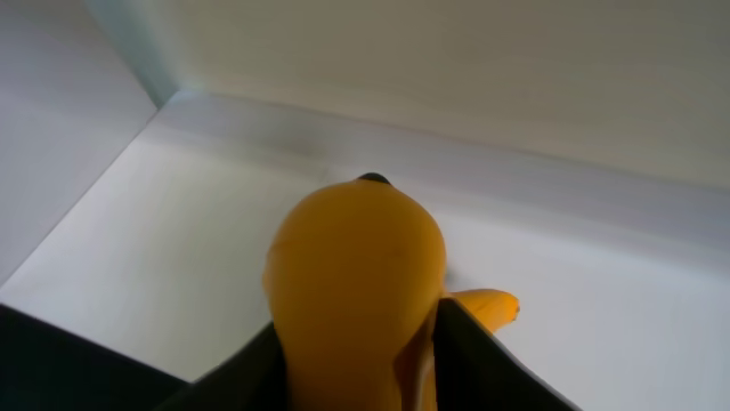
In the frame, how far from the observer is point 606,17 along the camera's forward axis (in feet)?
0.54

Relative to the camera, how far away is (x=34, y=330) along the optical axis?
226 mm

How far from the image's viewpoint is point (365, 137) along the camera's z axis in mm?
264

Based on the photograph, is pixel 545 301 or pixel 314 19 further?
pixel 314 19

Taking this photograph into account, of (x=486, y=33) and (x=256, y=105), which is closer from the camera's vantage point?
(x=486, y=33)

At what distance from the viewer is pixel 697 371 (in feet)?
0.54

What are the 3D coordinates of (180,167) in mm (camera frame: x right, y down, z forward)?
(-128, -28, 267)

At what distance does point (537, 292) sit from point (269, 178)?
177mm

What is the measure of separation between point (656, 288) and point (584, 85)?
0.364ft

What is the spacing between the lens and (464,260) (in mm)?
205

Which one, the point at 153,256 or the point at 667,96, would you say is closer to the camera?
the point at 667,96

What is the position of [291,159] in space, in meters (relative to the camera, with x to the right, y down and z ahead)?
(-0.046, -0.033, 0.260)

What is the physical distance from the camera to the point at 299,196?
241 millimetres

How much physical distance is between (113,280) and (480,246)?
0.22 metres

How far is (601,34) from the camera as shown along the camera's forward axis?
17.1 cm

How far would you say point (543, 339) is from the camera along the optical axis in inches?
7.02

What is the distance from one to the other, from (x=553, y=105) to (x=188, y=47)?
0.821 feet

